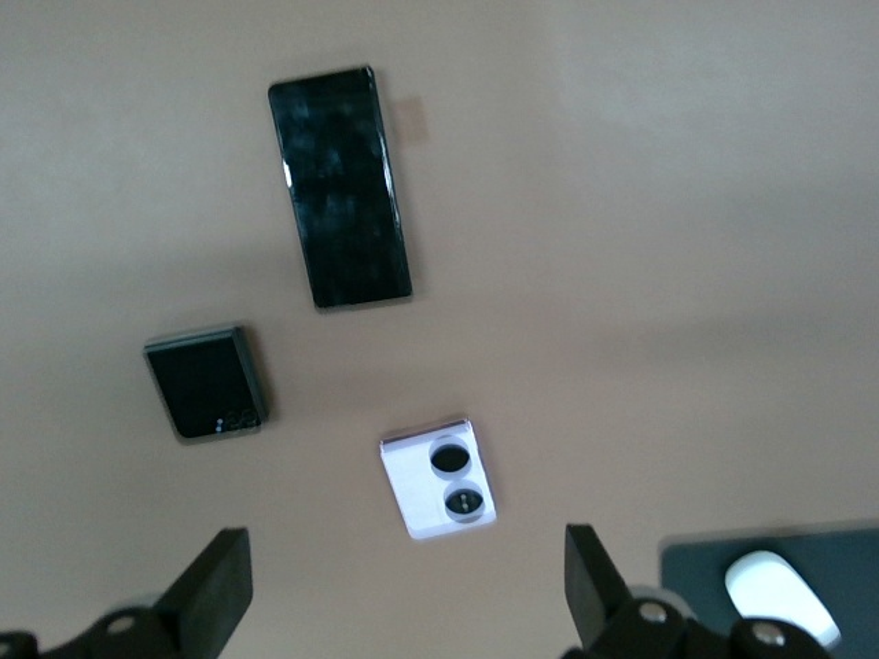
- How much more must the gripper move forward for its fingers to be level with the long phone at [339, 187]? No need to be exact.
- Around 0.22 metres forward.
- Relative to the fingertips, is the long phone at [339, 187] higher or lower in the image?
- The long phone at [339, 187] is higher in the image.
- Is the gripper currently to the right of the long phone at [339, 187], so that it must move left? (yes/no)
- yes
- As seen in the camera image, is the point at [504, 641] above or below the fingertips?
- In the camera image, the point at [504, 641] is below the fingertips.
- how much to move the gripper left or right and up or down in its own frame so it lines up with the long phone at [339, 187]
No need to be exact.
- It's 0.06 metres left and 0.15 metres up in the gripper's frame.
